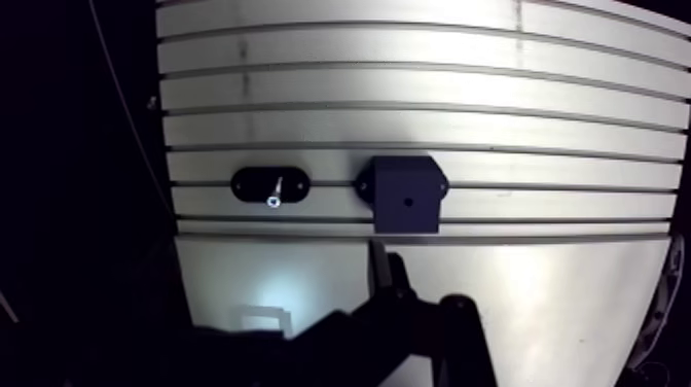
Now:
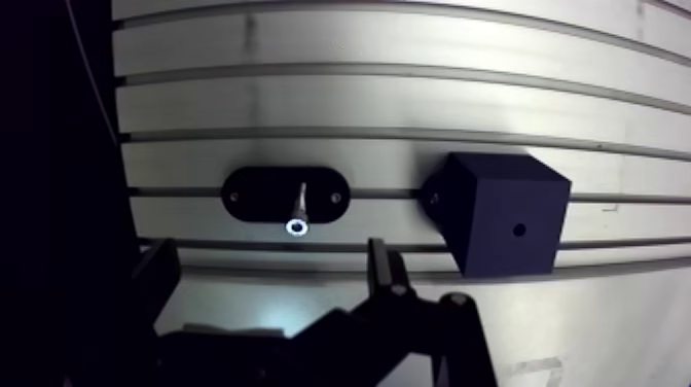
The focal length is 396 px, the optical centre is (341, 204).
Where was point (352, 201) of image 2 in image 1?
[311, 188]
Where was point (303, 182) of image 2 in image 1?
[280, 176]
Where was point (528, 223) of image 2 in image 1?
[414, 198]
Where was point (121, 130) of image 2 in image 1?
[166, 143]
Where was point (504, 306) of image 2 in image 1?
[424, 264]
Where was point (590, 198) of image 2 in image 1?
[485, 186]
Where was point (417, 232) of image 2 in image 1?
[356, 208]
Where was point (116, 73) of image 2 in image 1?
[162, 107]
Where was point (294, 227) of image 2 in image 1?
[272, 201]
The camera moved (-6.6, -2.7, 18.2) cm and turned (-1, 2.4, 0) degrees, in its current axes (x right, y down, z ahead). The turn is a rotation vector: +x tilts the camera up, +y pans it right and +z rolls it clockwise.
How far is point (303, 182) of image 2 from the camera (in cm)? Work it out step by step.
In image 1: (280, 176)
Lens distortion: small
With the camera's turn undone = (280, 176) rotated by (1, -2.4, 0) degrees = (263, 169)
Parallax in x = 263 - 303 = -40 px
Pixels from centre = 263 - 341 = -78 px
Depth = (focal length * move right - pixels from centre * move ahead) / parallax = (396 * (-6.6) - (-78) * 18.2) / (-40) = (-2613.6 - (-1419.6)) / (-40) = -1194 / (-40) = 29.9 cm
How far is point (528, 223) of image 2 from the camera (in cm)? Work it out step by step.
In image 1: (414, 198)
Lens distortion: too large to triangulate
Depth: about 25.4 cm
